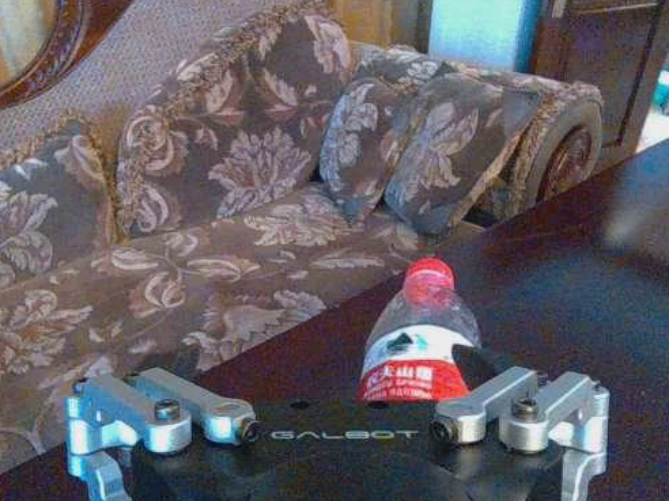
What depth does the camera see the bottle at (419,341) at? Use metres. 0.271 m.
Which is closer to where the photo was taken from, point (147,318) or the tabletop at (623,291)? The tabletop at (623,291).
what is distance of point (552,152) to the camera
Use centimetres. 119.2 cm.
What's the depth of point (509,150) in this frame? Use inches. 42.8 in.
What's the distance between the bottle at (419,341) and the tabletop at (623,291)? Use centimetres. 23.1 cm.
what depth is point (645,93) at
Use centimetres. 240.3 cm.
